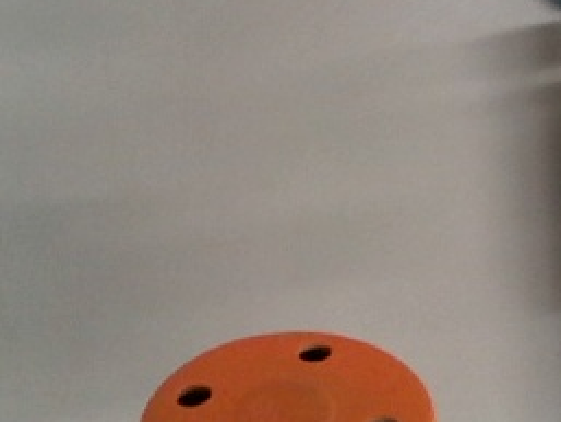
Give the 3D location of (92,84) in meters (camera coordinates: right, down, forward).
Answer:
(-0.066, -0.046, 0.307)

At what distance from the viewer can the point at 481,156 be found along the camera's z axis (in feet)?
1.014

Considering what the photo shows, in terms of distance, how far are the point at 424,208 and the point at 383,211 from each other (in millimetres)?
16

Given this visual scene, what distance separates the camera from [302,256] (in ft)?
1.085

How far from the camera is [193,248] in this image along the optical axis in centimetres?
33.2

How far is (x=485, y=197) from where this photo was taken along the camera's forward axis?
316mm

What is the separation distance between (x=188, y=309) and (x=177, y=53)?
10.4 cm

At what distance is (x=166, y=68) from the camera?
0.993 feet

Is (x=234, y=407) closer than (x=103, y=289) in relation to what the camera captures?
Yes

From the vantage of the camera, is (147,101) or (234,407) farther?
(147,101)

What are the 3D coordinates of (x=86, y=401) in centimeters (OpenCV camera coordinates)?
(-8.0, 7.8, 36.5)

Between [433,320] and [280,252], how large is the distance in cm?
6.8

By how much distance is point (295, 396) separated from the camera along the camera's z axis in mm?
136

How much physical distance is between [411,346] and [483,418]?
48mm

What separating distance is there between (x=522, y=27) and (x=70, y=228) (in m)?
0.184

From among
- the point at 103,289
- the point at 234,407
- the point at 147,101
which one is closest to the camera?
the point at 234,407

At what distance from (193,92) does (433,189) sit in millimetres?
95

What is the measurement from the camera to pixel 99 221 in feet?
1.081

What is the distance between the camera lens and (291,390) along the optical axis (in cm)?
13.7

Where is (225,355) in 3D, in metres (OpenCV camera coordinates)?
(-0.009, 0.025, 0.149)

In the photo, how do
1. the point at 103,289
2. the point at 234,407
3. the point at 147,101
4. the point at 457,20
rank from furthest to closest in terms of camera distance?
the point at 103,289
the point at 147,101
the point at 457,20
the point at 234,407

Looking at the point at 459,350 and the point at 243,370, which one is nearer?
the point at 243,370

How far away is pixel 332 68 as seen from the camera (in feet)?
0.979
